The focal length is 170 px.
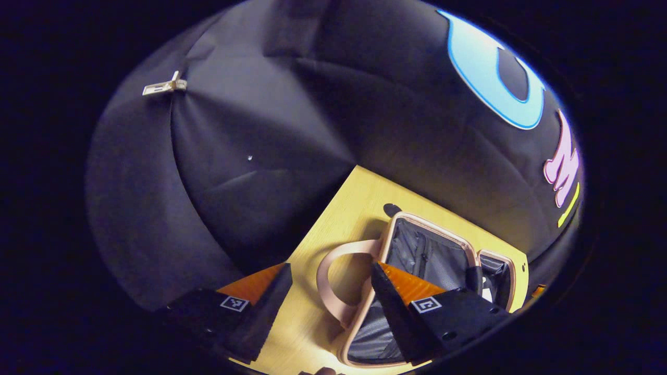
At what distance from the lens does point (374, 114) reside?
306mm

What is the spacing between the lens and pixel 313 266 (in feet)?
0.797

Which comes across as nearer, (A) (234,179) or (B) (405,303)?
(B) (405,303)

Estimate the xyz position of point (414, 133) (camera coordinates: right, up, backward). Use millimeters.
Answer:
(170, 137, -299)

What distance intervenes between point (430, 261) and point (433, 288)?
0.630 ft

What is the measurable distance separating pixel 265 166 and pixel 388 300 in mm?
424

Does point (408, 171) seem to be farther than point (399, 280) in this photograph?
Yes

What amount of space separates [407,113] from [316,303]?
0.406 meters

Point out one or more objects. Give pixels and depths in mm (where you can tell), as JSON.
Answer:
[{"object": "pale clip", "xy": [165, 86]}, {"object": "handle", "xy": [333, 281], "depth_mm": 226}, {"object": "lined suitcase", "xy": [433, 254], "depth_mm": 241}, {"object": "black cloth wall", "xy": [260, 130], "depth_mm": 333}]

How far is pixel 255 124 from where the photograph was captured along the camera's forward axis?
1.041 ft

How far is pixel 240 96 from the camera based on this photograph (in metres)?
0.257

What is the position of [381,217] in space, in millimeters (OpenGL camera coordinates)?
(108, -68, -358)

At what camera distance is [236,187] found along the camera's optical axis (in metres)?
0.392

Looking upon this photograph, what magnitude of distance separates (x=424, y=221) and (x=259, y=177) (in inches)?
16.17

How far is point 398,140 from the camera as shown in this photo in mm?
337

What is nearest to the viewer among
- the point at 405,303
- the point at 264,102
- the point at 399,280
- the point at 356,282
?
the point at 405,303

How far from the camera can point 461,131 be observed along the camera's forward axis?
0.236m

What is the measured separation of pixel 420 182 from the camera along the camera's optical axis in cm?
41.1
